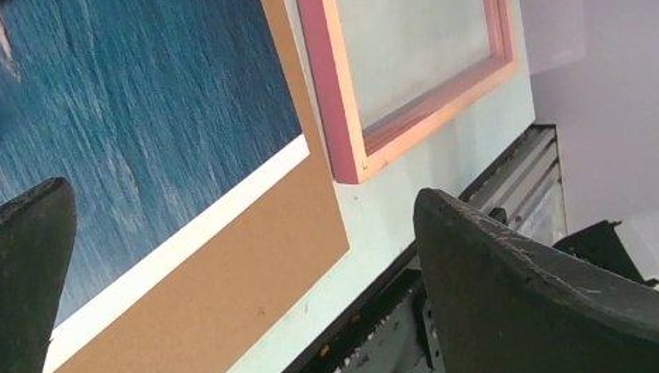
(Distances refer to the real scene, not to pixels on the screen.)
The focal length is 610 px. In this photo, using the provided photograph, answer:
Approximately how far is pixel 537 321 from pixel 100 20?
0.819 feet

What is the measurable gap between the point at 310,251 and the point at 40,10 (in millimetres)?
238

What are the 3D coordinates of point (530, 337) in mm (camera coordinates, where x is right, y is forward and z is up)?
(29, 96, -22)

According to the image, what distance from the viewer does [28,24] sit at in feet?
0.805

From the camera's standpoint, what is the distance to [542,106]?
32.94 inches

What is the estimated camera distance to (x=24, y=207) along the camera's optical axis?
0.121 m

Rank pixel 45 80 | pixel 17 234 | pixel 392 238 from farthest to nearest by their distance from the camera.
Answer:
pixel 392 238 → pixel 45 80 → pixel 17 234

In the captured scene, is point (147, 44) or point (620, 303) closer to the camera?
point (620, 303)

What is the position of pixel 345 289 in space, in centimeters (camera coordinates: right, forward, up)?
(1.0, 46.0, -7.5)

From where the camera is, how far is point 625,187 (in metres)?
0.827

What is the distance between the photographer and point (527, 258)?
0.103 metres

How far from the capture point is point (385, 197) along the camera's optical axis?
50.3 cm

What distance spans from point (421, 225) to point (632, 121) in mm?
733

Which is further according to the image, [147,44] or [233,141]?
[233,141]

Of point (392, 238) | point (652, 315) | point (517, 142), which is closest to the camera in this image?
point (652, 315)

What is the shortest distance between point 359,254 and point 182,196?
18.7cm

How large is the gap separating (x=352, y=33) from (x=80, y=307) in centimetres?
28.3

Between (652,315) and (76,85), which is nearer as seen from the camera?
(652,315)

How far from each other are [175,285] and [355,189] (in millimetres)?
183

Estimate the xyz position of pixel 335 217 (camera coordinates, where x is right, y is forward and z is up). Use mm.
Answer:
(3, 442, -21)

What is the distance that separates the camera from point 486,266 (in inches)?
4.35

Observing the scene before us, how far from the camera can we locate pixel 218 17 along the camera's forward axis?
33.9 cm

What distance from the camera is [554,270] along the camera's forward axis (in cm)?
9.8
